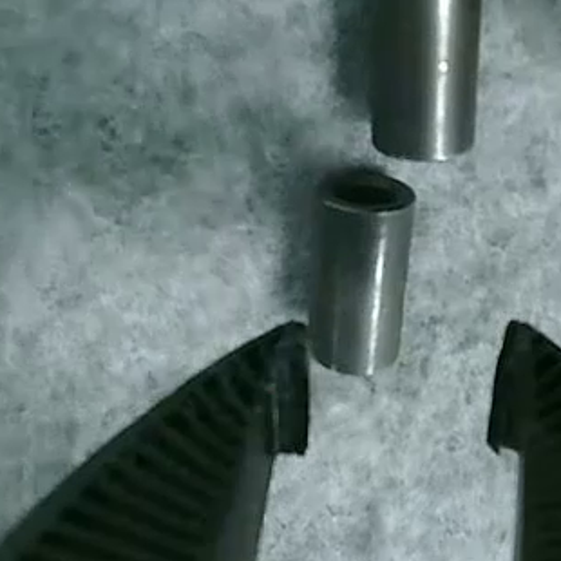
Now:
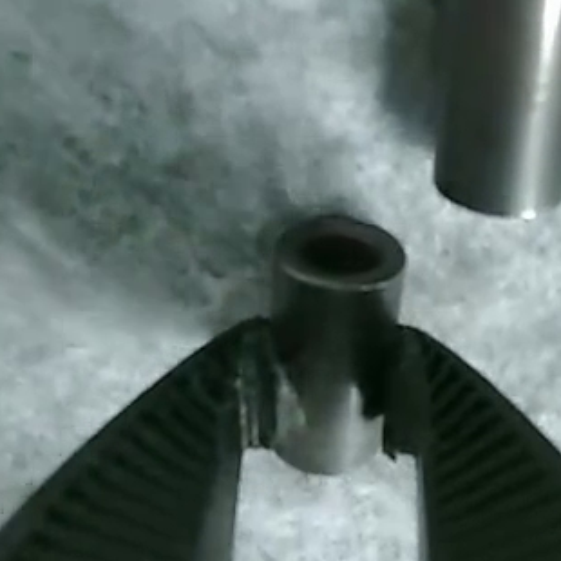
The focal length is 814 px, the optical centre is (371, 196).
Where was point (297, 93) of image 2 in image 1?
[272, 82]
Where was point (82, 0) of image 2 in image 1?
[113, 16]
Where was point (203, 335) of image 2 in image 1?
[206, 281]
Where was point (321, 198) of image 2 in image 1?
[292, 161]
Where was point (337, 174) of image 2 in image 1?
[304, 143]
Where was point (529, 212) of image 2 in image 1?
[442, 159]
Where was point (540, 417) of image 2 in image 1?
[479, 347]
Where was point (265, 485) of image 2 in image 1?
hidden
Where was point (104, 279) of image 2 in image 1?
[128, 235]
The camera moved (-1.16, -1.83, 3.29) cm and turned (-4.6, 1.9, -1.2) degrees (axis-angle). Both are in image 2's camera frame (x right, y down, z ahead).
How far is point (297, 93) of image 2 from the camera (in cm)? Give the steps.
Same point in image 1: (272, 82)
Lens distortion: small
With the camera's turn undone = (272, 82) rotated by (4.6, -1.9, 1.2) degrees = (246, 11)
Parallax in y = 11 − 93 = -82 px
Pixels from centre = 11 − 196 = -185 px
Depth = (focal length × move down − pixels from centre × move ahead) / parallax = (814 × (-1.83) − (-185) × 3.29) / (-82) = (-1489.62 − (-608.65)) / (-82) = -880.97 / (-82) = 10.7 cm
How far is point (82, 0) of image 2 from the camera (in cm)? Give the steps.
Same point in image 1: (113, 16)
Lens distortion: small
With the camera's turn undone = (113, 16) rotated by (4.6, -1.9, 1.2) degrees = (82, -62)
Parallax in y = -62 − 0 = -62 px
Pixels from centre = -62 − 196 = -258 px
Depth = (focal length × move down − pixels from centre × move ahead) / parallax = (814 × (-1.83) − (-258) × 3.29) / (-62) = (-1489.62 − (-848.82)) / (-62) = -640.8 / (-62) = 10.3 cm
